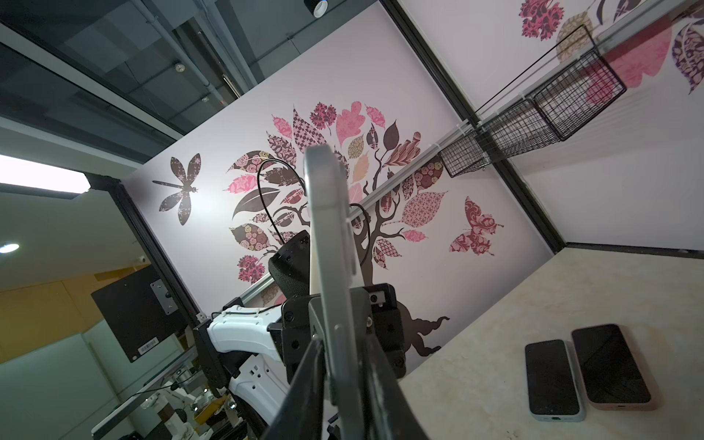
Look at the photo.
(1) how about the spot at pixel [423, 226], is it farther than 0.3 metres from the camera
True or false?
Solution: true
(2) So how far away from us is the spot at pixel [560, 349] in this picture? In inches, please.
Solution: 18.4
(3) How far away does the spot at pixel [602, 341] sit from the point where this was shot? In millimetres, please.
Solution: 432
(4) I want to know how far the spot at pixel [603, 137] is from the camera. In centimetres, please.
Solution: 52.8
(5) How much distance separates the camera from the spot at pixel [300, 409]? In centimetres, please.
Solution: 5.9
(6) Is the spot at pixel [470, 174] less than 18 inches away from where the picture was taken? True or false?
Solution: false
